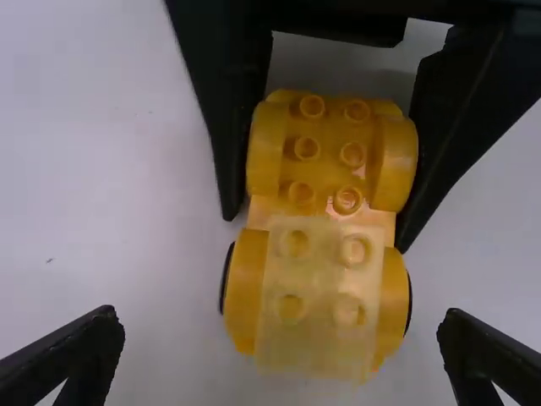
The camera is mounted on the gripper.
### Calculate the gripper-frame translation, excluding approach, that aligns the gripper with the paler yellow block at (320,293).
0.5 in right, 0.3 in up

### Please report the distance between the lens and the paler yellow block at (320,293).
~3.8 in

